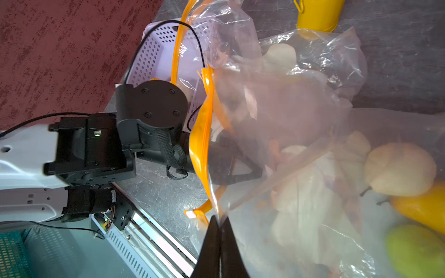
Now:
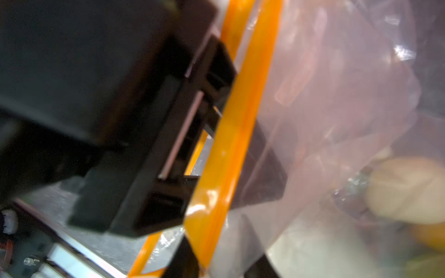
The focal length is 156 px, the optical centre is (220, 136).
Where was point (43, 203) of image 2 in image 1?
[128, 188]
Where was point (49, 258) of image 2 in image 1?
[132, 219]
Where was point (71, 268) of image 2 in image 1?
[142, 225]
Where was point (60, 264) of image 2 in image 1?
[136, 222]
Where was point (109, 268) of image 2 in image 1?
[160, 228]
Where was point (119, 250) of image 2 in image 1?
[165, 218]
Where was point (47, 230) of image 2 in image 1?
[130, 203]
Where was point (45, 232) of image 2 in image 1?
[129, 204]
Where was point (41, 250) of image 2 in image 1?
[128, 213]
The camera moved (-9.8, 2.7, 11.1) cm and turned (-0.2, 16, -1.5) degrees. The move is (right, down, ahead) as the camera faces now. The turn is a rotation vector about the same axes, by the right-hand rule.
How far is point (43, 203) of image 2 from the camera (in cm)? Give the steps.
Match in image 1: (128, 188)
Lens distortion: small, but non-square pixels can throw off triangulation
Depth: about 27.5 cm
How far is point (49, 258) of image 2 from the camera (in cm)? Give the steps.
Match in image 1: (132, 219)
Lens distortion: small, but non-square pixels can throw off triangulation
Depth: about 25.1 cm
